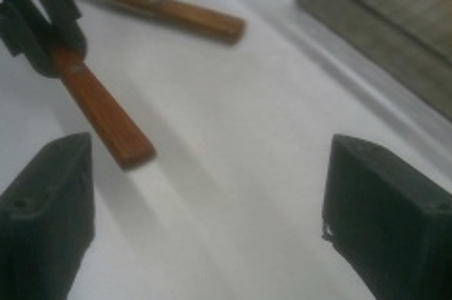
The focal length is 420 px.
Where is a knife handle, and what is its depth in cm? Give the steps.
Position in the image: (131, 148)
Opposite edges: (84, 115), (111, 96)
Size in pixels = sqrt((111 - 84)**2 + (115 - 96)**2) = 33 px
True size ~ 1.4 cm
Distance = focal length * true size / size in pixels = 420 * 1.4 / 33 = 17.8 cm
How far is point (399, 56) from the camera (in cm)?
20.8
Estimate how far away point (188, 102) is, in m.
0.23
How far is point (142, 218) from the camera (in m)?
0.20
